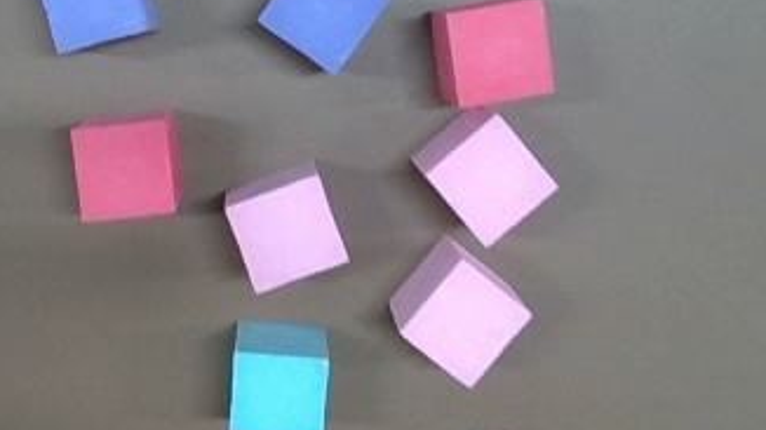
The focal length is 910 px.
Operator: Given the location of the red block at [125, 158], what camera-frame translation (left/right, up/down, forward/back) would bring the light blue block at [283, 360] to it?
a. 9.8 cm right, then 13.0 cm up, then 2.1 cm back b. 9.8 cm left, then 13.0 cm up, then 2.1 cm back c. 9.8 cm right, then 13.0 cm down, then 2.1 cm back d. 9.8 cm left, then 13.0 cm down, then 2.1 cm back
Robot: b
Operator: If the purple block at [459, 311] marks the destination, how far should the light blue block at [283, 360] travel left/right, up/down and forward/back as the camera sees it?
a. 11.1 cm left, then 3.4 cm up, then 1.0 cm back b. 11.1 cm right, then 3.4 cm down, then 1.0 cm back c. 11.1 cm left, then 3.4 cm down, then 1.0 cm back d. 11.1 cm right, then 3.4 cm up, then 1.0 cm back
Robot: d
Operator: Is the red block at [125, 158] narrow enough for the jaws at an opening of 4 cm?
a. No b. Yes
Robot: a
Operator: Does the width of the purple block at [459, 311] exceed 3 cm?
a. Yes b. No
Robot: a
